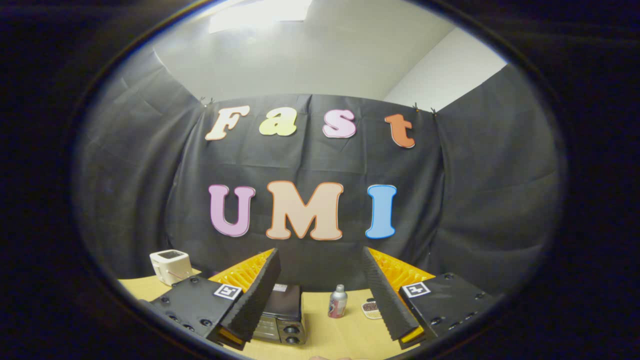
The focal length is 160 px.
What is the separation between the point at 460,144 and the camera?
0.658 m

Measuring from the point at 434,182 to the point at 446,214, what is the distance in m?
0.223

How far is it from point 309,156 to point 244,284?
2.529 ft

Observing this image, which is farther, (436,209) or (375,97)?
(375,97)

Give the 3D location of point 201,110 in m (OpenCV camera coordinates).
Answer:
(-0.971, -0.690, 0.879)

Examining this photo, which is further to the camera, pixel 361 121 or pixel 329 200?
pixel 361 121

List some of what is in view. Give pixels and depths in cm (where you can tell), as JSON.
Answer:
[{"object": "white boxy appliance", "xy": [171, 266]}, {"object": "wooden table", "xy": [345, 335]}, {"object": "dark toaster oven", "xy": [282, 312]}, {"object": "grey cap", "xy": [341, 288], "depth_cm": 44.3}]

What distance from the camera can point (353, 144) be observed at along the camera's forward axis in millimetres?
841

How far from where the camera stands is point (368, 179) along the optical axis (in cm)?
78.9

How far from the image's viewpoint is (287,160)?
79.6 cm

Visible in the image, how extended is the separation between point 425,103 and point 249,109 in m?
1.522

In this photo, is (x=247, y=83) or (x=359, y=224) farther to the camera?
(x=247, y=83)

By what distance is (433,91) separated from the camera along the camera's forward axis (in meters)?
0.998

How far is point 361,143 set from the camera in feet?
2.771

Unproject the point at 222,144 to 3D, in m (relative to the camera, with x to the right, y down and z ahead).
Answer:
(-0.613, -0.290, 0.822)

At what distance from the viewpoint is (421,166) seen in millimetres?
820

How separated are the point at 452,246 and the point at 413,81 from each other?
1907 mm

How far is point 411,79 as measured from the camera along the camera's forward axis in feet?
4.340
